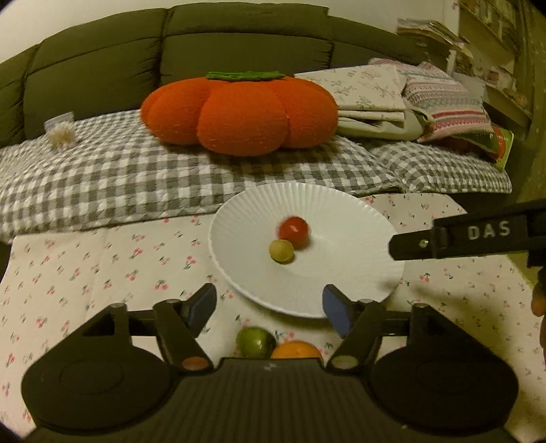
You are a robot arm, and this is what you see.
the red fruit at (294, 228) physical width: 3.5 cm
range the green fruit at (255, 342) to the orange pumpkin-shaped cushion at (238, 117): 26.3 cm
